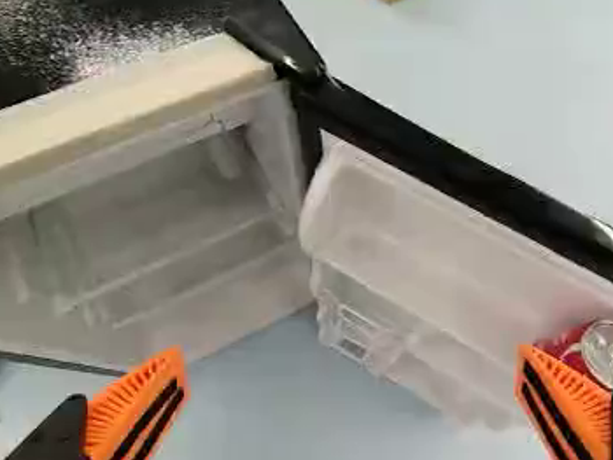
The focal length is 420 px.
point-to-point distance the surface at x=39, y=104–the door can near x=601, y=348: 47 centimeters
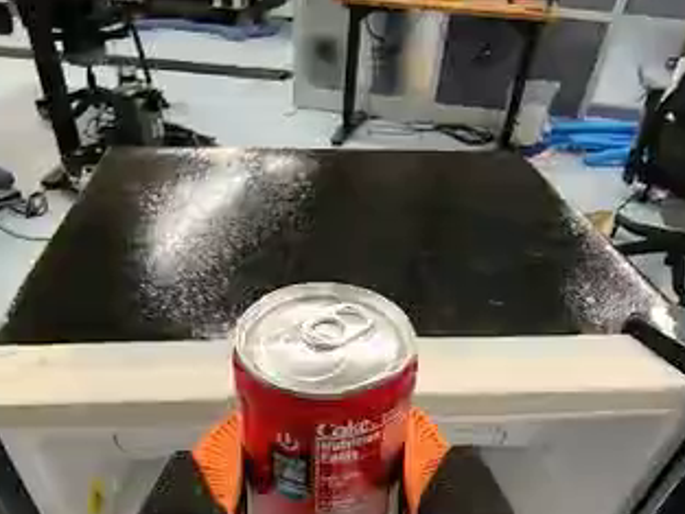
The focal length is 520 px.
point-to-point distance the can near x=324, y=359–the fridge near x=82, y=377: 19 centimeters
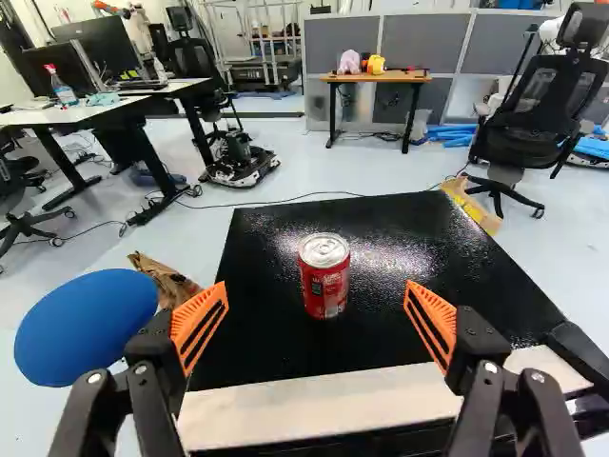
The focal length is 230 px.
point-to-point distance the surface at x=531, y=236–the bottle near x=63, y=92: 324 centimeters
